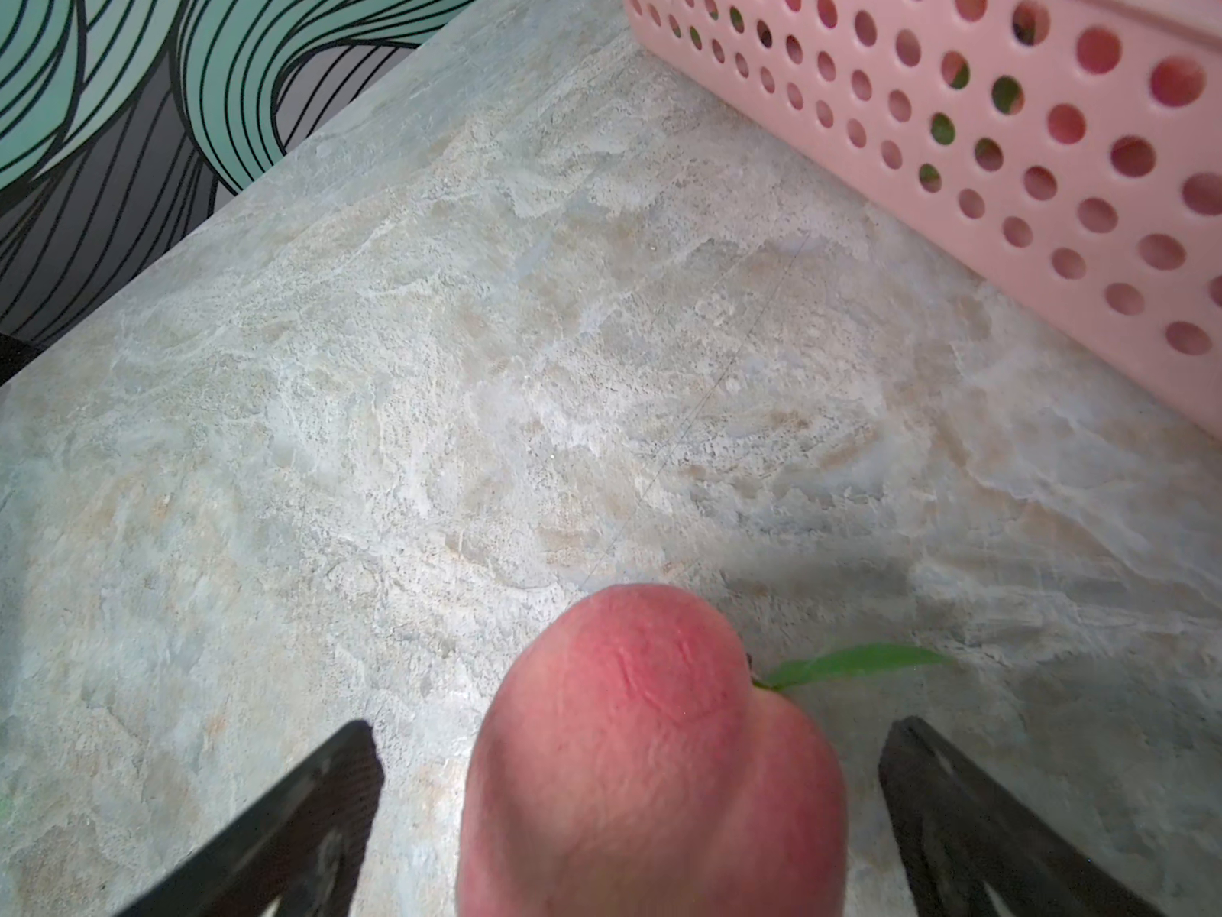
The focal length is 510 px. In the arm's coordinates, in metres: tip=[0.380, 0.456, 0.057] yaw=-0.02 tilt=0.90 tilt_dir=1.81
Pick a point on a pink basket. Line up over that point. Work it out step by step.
Pink basket: pixel (1109, 150)
Where the gripper would land: (624, 747)
Gap right in the picture ≈ 0.106 m
Gap up in the picture ≈ 0.106 m
Picture right, in the arm's axes = (cos(yaw), sin(yaw)) = (cos(-0.02), sin(-0.02)) = (1.000, -0.020)
Picture up, in the arm's axes = (-sin(yaw), cos(yaw)) = (0.020, 1.000)
Move = gap right × picture right + gap up × picture up = 0.106 × (1.000, -0.020) + 0.106 × (0.020, 1.000) = (0.108, 0.104) m
Target = tip + move = (0.380, 0.456) + (0.108, 0.104) = (0.488, 0.560) m
Length of the move = √(0.108² + 0.104²) = 0.150 m
Lined up before the move (within 0.02 m)? 0.150 ≥ 0.02, so no
